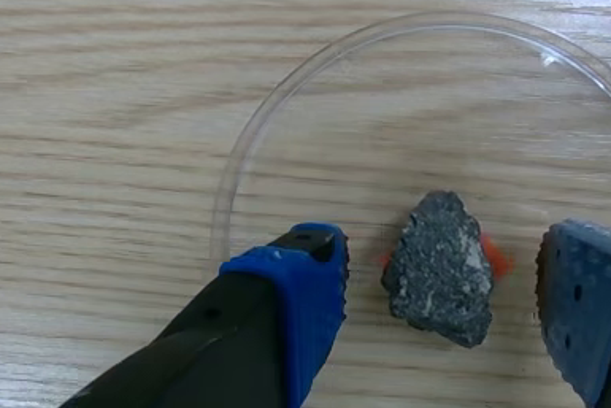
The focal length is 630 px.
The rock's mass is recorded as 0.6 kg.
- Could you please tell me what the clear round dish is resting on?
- The clear round dish is resting on a light surface with a wood-grain pattern.
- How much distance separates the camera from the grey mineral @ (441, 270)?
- 0.108 metres
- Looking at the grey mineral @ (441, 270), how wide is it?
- 0.019 metres
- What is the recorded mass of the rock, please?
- The recorded mass of the rock is 0.6 kg.
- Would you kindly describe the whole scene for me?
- A dark grey rock sits between the two open jaws of a gripper, which have blue, ridged tips. Beneath it is a clear, round dish with a bit of orange-red showing behind the rock, all on a light surface with a wood-grain pattern.
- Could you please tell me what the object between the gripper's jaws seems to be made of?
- It seems to be made of rough, dark grey stone.
